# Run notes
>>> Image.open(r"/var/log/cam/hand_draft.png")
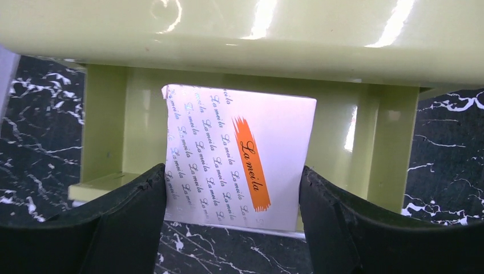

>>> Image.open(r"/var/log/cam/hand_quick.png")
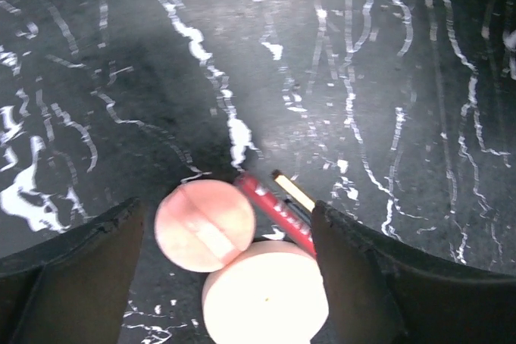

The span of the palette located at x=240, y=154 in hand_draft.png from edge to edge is 7.3 centimeters.
